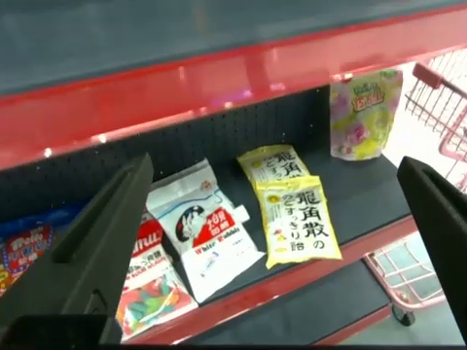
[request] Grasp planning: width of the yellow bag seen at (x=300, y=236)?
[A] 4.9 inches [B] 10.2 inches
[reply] [A] 4.9 inches
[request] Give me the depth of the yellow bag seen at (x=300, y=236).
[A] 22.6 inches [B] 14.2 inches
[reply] [A] 22.6 inches
